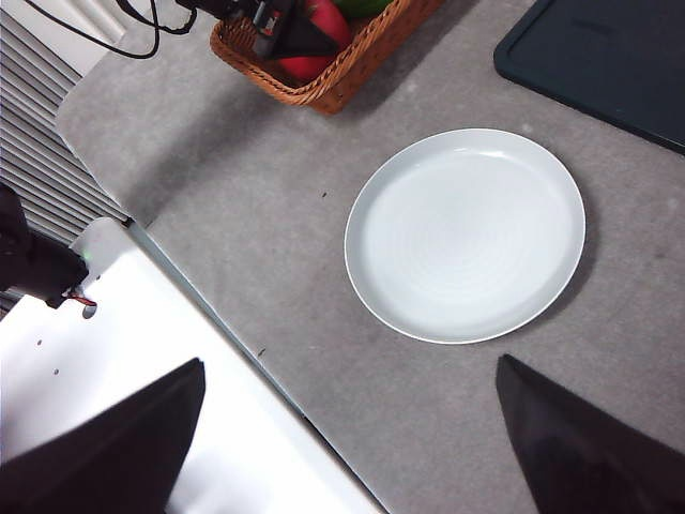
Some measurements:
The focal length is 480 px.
- Poking the black tray seen at (x=607, y=58) so it moves toward the image's vertical centre line: right or left side?
- Right
- Starting from the middle of the photo, should the arm slide left or right to avoid the black tray seen at (x=607, y=58)?
- Left
